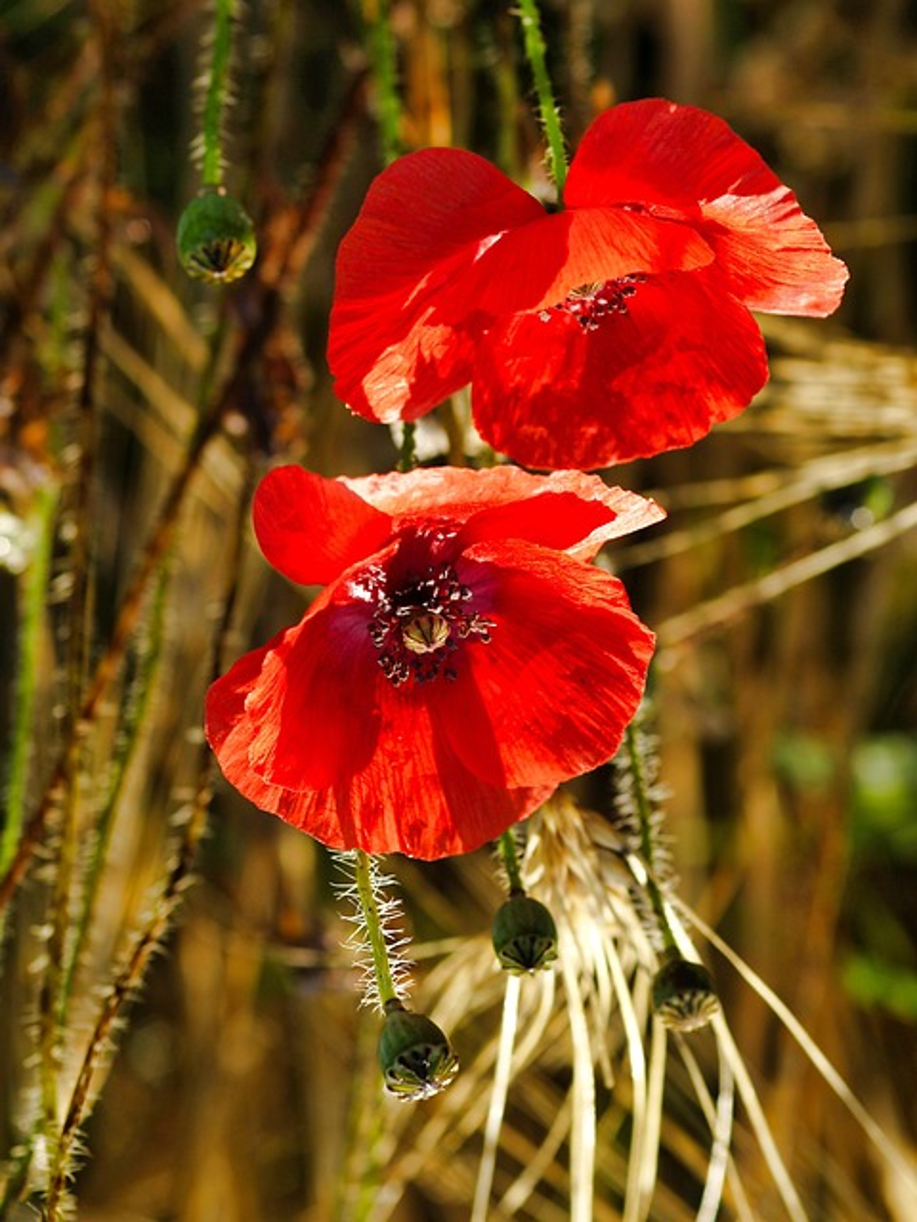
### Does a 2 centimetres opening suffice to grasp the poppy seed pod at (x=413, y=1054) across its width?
yes

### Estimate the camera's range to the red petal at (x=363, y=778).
roughly 34.3 centimetres

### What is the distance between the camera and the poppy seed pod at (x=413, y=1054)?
roughly 32.0 centimetres

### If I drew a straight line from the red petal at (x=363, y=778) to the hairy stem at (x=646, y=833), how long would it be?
roughly 4.3 centimetres

